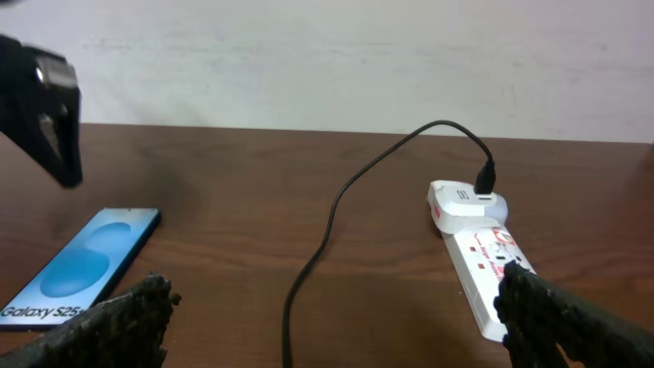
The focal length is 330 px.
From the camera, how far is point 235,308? 0.28 m
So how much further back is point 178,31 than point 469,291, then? 0.25 m
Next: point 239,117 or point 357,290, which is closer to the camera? Point 357,290
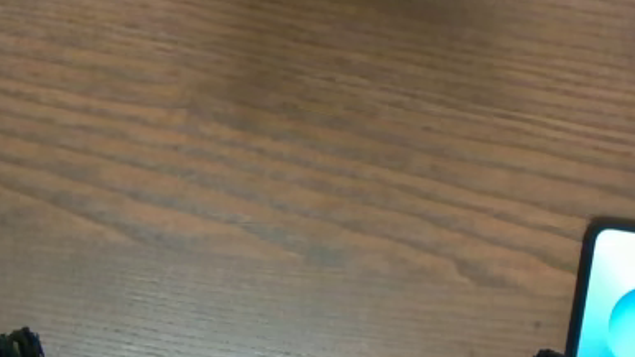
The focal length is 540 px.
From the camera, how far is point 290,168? 0.27 m
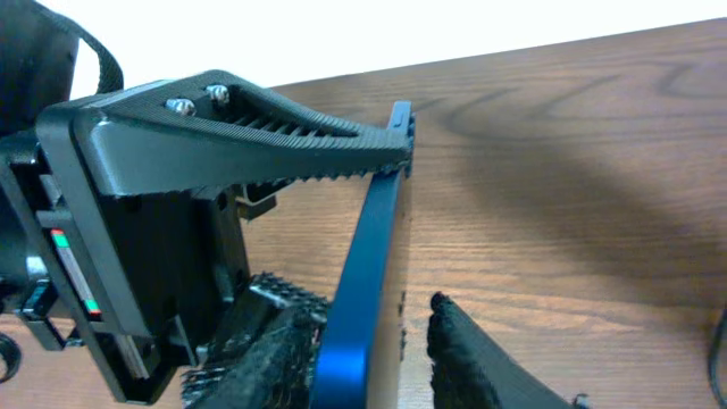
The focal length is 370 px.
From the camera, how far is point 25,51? 0.14 m
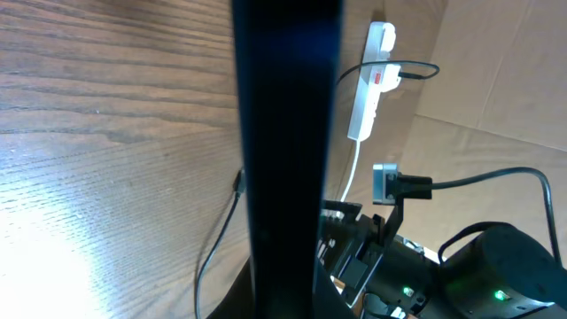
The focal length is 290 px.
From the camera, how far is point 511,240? 0.23 m
